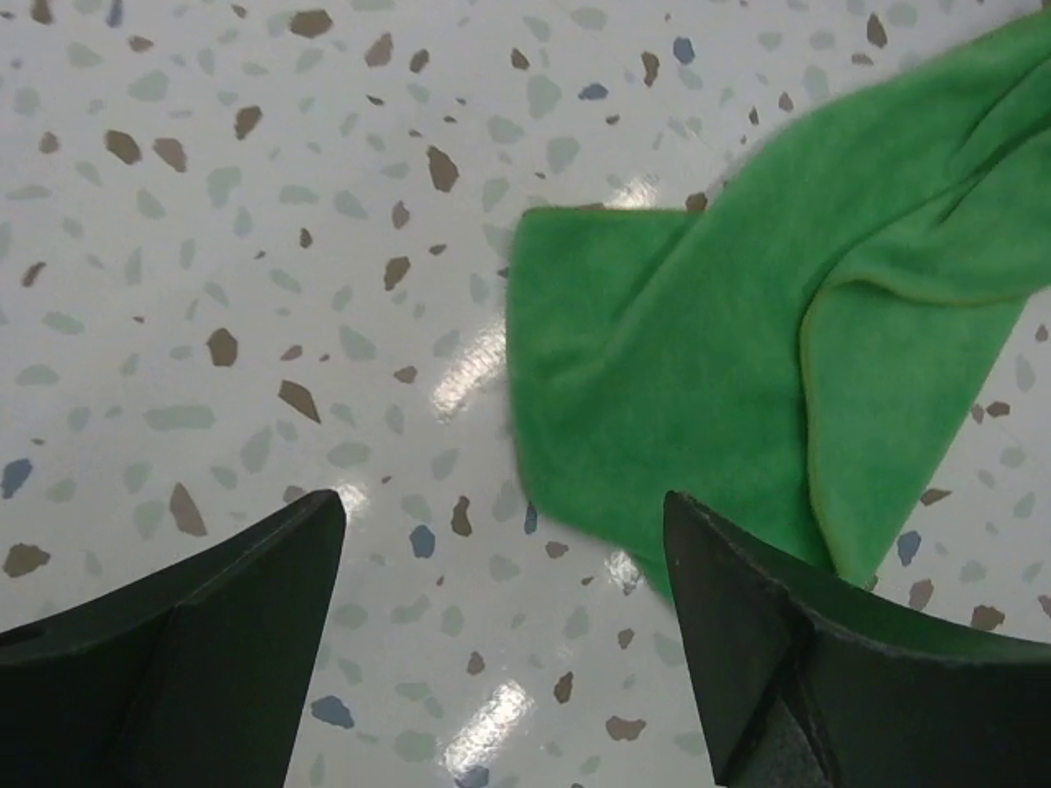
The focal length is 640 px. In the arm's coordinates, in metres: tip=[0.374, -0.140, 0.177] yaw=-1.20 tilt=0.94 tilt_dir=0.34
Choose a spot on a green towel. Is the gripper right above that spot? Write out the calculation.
Green towel: pixel (775, 353)
Spot straight below the gripper: (497, 483)
Gap right in the image ≈ 0.145 m
Gap up in the image ≈ 0.067 m
Image right, in the arm's axes = (cos(yaw), sin(yaw)) = (cos(-1.20), sin(-1.20)) = (0.362, -0.932)
Image up, in the arm's axes = (-sin(yaw), cos(yaw)) = (0.932, 0.362)
Move = gap right × image right + gap up × image up = 0.145 × (0.362, -0.932) + 0.067 × (0.932, 0.362) = (0.115, -0.111) m
Goal = tip + move = (0.374, -0.140) + (0.115, -0.111) = (0.489, -0.251) m
Distance to move = √(0.115² + (-0.111)²) = 0.160 m
Lined up (within 0.02 m)? 0.160 ≥ 0.02, so no
